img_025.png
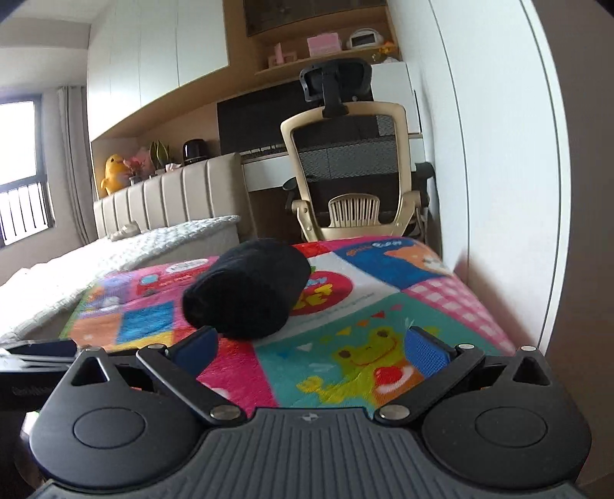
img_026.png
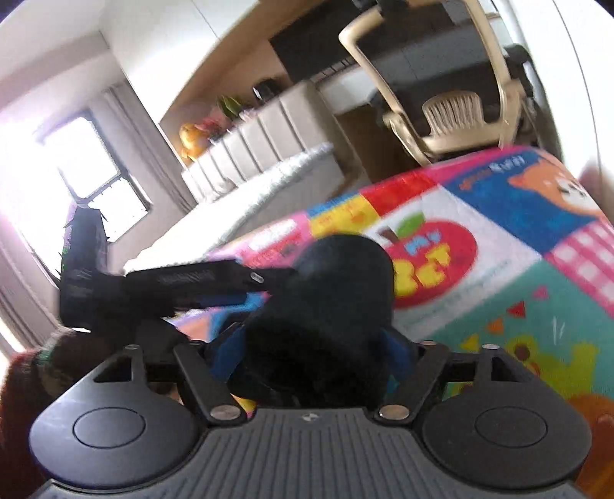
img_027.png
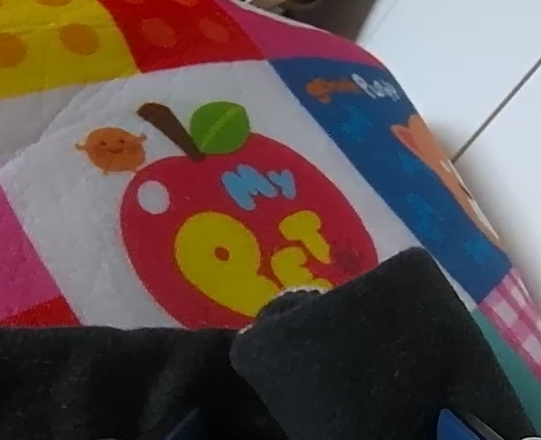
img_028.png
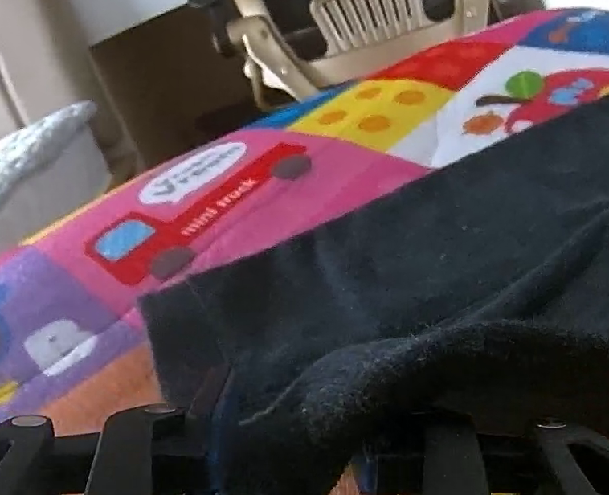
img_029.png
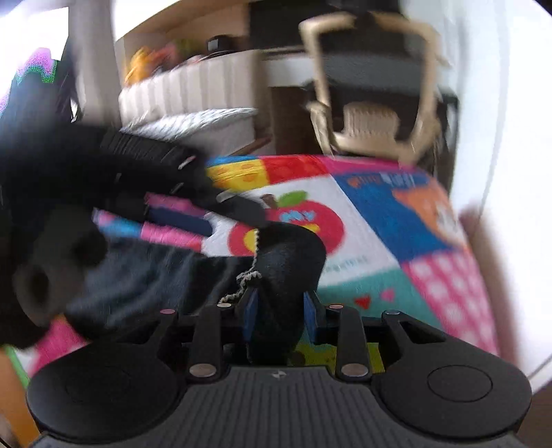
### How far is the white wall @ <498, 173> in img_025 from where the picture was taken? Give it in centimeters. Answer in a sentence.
Measured from the camera, the white wall @ <498, 173> in img_025 is 34.2cm away.

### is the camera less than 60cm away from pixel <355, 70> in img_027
Yes.

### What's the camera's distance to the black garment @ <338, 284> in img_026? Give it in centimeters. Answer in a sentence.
From the lens, the black garment @ <338, 284> in img_026 is about 13.9cm away.

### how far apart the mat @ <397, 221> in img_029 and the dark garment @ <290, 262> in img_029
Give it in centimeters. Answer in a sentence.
The real-world distance between the mat @ <397, 221> in img_029 and the dark garment @ <290, 262> in img_029 is approximately 19.8cm.

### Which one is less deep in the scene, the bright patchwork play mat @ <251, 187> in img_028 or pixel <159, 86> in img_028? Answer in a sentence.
In the comparison between the bright patchwork play mat @ <251, 187> in img_028 and pixel <159, 86> in img_028, the closer to the camera is the bright patchwork play mat @ <251, 187> in img_028.

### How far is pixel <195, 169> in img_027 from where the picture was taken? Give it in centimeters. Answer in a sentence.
The distance from the camera to pixel <195, 169> in img_027 is 25.7cm.

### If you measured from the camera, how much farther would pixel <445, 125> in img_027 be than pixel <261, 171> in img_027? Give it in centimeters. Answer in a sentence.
The difference in camera distance, pixel <445, 125> in img_027 minus pixel <261, 171> in img_027, is 36.0cm.

